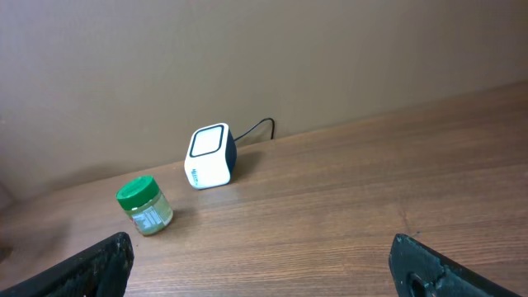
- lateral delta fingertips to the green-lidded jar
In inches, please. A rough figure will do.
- left: 8 inches
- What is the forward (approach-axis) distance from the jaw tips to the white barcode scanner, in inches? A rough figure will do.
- 16 inches
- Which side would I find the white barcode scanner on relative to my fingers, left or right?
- left
